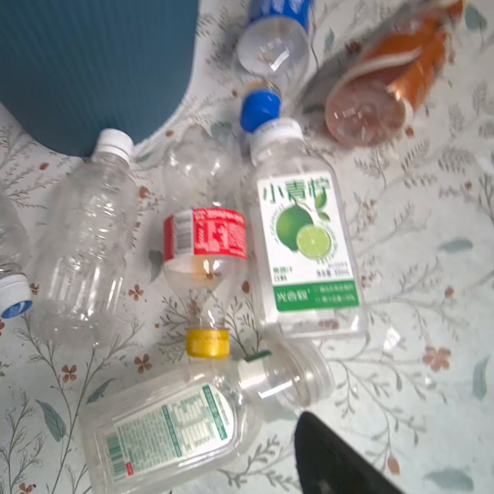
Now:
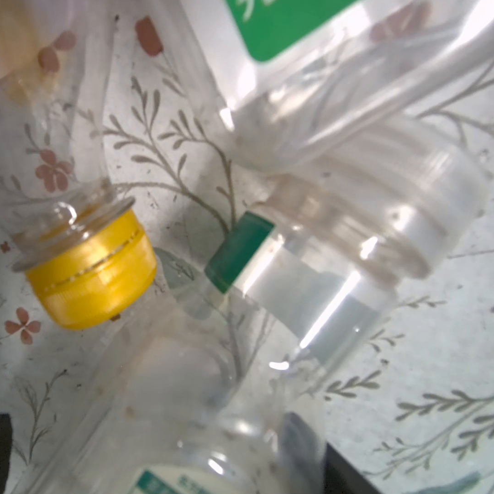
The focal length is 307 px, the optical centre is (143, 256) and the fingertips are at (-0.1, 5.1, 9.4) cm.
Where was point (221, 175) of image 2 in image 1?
[255, 340]
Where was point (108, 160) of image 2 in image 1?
[214, 315]
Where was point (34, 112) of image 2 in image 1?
[196, 287]
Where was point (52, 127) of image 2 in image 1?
[199, 295]
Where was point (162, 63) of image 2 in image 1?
[247, 296]
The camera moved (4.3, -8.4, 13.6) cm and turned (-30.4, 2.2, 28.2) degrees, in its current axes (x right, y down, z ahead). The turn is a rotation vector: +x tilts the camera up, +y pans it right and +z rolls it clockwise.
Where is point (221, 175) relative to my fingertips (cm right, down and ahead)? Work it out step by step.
Same point in image 1: (255, 340)
Lens distortion: small, but non-square pixels can throw off triangulation
Depth ~ 9.6 cm
Right of the camera = (x - centre x) * depth / focal length = (221 - 143) * 9.6 / 307 = 2.4 cm
Down from the camera = (y - centre y) * depth / focal length = (175 - 256) * 9.6 / 307 = -2.5 cm
From the fingertips = (right, down, depth) - fingertips = (2.4, -2.5, 9.6) - (-0.1, 5.1, 9.4) = (2.5, -7.6, 0.2) cm
Between the fingers? no
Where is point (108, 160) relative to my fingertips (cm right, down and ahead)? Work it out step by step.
Same point in image 1: (214, 315)
Lens distortion: small
Without the rotation = (214, 315) rotated by (30.4, -2.2, -28.2) degrees = (185, 113)
Parallax in x = 185 - 108 = 77 px
Pixels from centre = 185 - 143 = 42 px
Depth = (focal length * move right - pixels from centre * move ahead) / parallax = (307 * 4.3 - 42 * 13.6) / 77 = (1320.1 - 571.2) / 77 = 748.9 / 77 = 9.7 cm
Right of the camera = (x - centre x) * depth / focal length = (108 - 143) * 9.7 / 307 = -1.1 cm
Down from the camera = (y - centre y) * depth / focal length = (160 - 256) * 9.7 / 307 = -3.0 cm
From the fingertips = (right, down, depth) - fingertips = (-1.1, -3.0, 9.7) - (-0.1, 5.1, 9.4) = (-1.0, -8.1, 0.3) cm
Between the fingers? no
